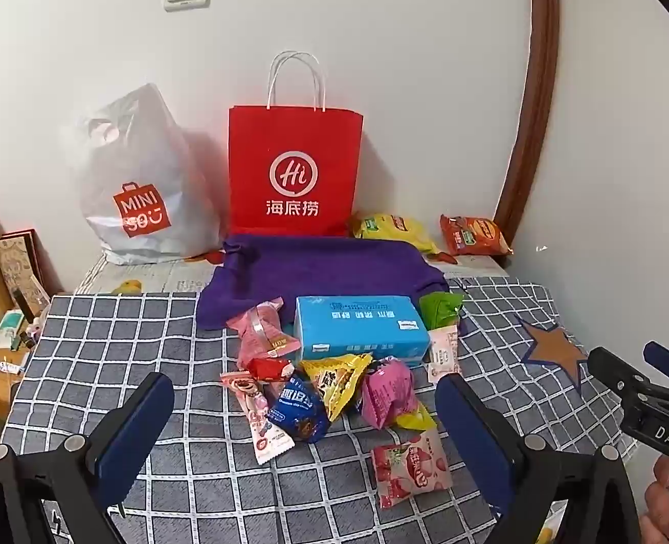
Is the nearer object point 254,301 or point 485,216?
point 254,301

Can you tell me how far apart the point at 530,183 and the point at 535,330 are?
1.379 ft

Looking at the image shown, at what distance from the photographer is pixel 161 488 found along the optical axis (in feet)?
0.67

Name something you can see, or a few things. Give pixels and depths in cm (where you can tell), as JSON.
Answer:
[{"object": "grey checked cloth", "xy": [157, 339], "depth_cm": 36.0}, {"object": "cluttered wooden bedside", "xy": [2, 379]}, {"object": "pink strawberry packet", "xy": [407, 466], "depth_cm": 24.8}, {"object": "red paper bag", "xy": [292, 173], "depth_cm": 53.0}, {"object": "white plastic bag", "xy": [141, 181], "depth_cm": 42.2}, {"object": "purple towel", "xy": [321, 273], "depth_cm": 54.6}]

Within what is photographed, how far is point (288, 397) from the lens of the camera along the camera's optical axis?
0.28 meters

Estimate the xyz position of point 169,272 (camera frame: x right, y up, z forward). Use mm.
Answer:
(-286, 1, 495)

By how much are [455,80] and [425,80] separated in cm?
8.0

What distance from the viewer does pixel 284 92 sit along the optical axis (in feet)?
1.74

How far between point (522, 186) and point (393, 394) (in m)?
0.70

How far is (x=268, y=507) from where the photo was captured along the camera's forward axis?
0.21 metres

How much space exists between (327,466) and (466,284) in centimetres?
43.9

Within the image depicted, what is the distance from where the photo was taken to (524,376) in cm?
38.2

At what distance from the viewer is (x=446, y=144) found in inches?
25.98

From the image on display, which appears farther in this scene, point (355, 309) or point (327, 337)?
point (355, 309)

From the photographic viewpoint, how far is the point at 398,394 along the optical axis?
28.3 centimetres

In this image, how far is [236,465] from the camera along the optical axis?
24.0 centimetres

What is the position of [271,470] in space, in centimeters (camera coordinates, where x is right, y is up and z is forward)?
(-5.4, -18.4, 24.6)

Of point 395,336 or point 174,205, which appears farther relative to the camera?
point 174,205
